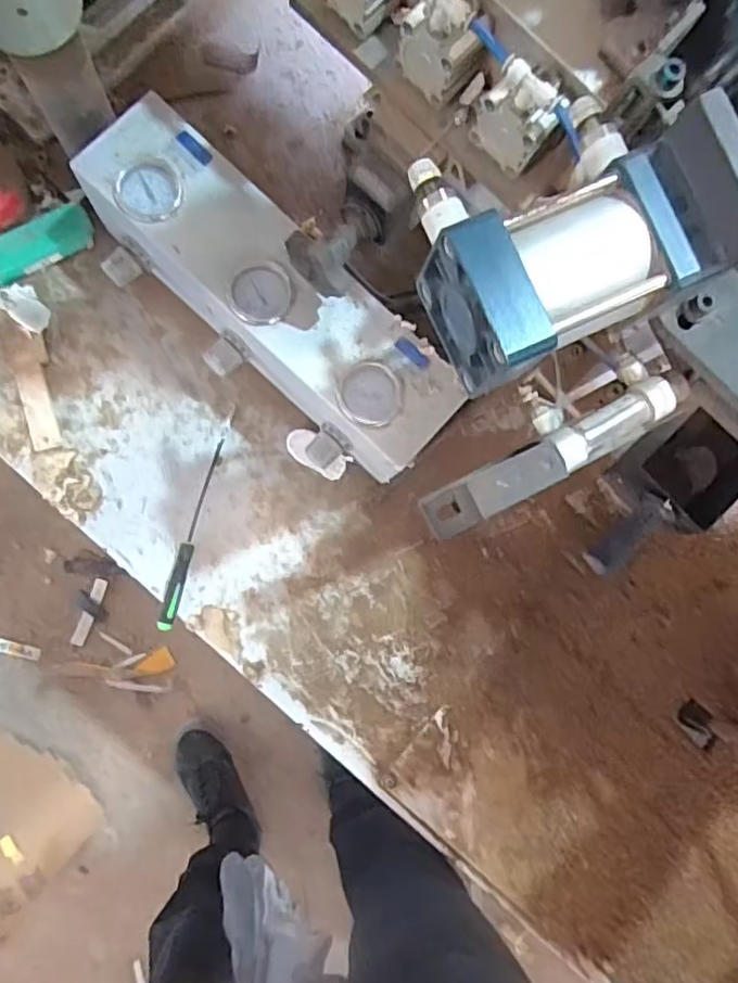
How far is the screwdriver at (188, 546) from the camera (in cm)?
66.4
